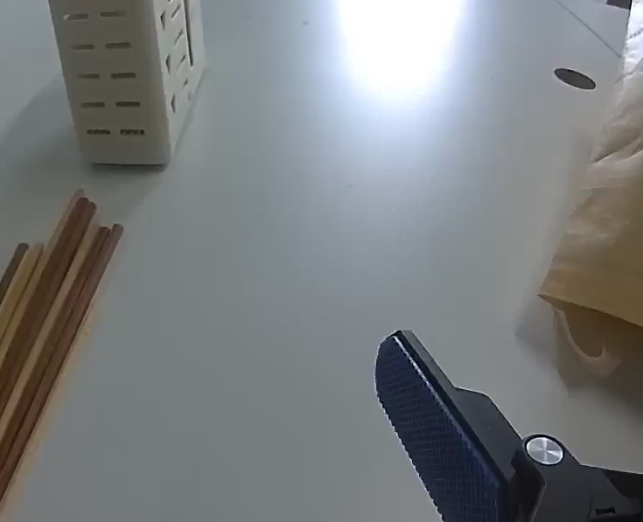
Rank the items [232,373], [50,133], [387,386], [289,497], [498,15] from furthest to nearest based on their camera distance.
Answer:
[498,15] → [50,133] → [232,373] → [289,497] → [387,386]

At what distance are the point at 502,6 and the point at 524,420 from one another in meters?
0.751

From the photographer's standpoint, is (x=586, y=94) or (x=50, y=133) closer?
(x=50, y=133)

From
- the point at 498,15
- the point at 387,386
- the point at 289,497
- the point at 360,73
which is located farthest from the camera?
the point at 498,15

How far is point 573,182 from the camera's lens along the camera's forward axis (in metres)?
0.413

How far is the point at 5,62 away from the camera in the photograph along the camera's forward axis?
0.540 meters

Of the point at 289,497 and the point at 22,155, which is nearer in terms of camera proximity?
the point at 289,497

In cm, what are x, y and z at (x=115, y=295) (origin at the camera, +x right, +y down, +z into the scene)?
(-11.5, 2.1, 28.9)

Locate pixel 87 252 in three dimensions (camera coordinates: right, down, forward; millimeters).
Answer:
(-143, -4, 308)

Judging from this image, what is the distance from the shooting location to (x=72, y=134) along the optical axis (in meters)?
0.419

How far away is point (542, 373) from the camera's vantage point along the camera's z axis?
0.273 metres

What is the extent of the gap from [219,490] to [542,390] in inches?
6.69

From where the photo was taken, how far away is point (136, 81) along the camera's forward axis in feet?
1.097

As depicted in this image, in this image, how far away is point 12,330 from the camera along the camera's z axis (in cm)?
25.6

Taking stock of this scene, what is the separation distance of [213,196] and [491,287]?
195mm

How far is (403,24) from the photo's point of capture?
2.176 ft

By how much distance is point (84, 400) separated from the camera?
23.6cm

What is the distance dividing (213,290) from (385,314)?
0.098 m

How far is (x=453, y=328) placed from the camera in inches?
11.57

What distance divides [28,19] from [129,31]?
1.699 ft

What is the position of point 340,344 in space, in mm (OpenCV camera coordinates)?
(11, 43, 280)

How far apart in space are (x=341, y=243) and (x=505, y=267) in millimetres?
108

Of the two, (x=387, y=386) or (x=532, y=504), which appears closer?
(x=532, y=504)
